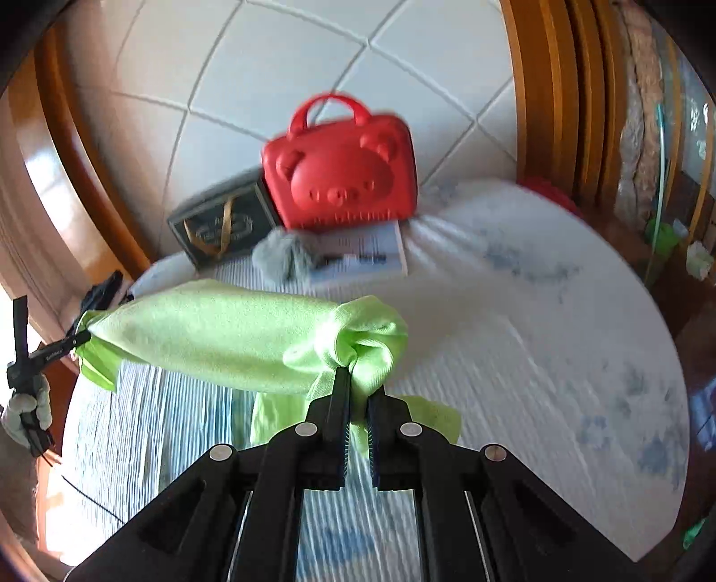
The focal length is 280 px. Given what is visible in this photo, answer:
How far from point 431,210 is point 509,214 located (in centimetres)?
18.2

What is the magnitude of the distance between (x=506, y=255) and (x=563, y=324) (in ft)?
0.564

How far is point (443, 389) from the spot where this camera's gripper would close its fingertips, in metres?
0.223

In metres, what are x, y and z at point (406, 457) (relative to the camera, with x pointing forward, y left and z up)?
(0.071, -0.015, -0.045)

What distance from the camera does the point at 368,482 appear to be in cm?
25.6

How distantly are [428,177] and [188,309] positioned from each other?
2.953 feet

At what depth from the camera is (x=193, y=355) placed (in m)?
0.154

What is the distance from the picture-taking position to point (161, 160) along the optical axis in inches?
27.95

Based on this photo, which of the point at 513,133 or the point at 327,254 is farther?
the point at 513,133

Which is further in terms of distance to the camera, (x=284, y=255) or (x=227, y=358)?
(x=284, y=255)

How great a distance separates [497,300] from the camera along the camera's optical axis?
382mm

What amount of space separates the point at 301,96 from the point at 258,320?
808 mm

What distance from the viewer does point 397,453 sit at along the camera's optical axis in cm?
7.2

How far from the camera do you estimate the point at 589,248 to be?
0.398m

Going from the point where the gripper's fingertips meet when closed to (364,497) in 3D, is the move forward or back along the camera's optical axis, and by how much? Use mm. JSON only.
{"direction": "forward", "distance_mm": 116}

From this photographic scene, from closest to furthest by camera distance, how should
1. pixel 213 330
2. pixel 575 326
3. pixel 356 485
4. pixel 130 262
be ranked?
pixel 213 330 → pixel 356 485 → pixel 575 326 → pixel 130 262

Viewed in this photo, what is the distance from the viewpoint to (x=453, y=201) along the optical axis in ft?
1.959

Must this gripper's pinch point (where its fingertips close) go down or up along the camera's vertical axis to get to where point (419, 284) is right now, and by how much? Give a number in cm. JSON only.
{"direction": "up", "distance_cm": 6.8}

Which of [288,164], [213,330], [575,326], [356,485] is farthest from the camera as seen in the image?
[288,164]

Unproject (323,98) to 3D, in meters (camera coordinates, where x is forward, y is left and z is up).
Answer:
(0.403, 0.059, 0.378)

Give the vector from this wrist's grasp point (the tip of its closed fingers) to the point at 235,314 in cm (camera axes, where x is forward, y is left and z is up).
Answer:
(1.6, 6.9, 3.0)

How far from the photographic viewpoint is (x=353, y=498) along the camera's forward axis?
0.248 meters

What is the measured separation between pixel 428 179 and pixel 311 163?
549 millimetres

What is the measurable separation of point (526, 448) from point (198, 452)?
0.435 metres

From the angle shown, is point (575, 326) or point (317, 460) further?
point (575, 326)

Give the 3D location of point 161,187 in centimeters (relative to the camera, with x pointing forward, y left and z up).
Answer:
(78.8, 74.0, 44.2)

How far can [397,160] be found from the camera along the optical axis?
1.496 ft
